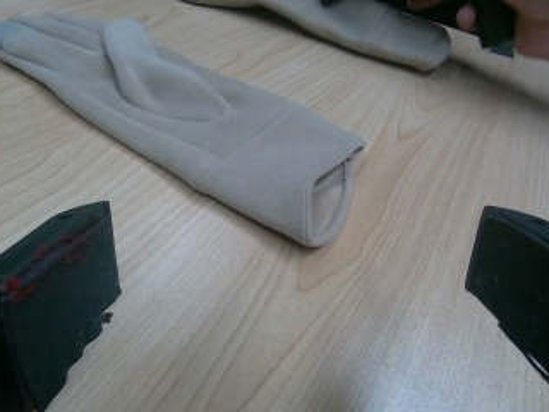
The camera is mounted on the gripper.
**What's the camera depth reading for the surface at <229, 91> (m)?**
About 0.212 m from the camera.

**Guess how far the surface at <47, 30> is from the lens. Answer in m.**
Somewhere near 0.229 m.

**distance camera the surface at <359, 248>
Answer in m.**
It's roughly 0.159 m from the lens.

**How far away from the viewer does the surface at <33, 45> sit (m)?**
Estimated at 0.214 m.

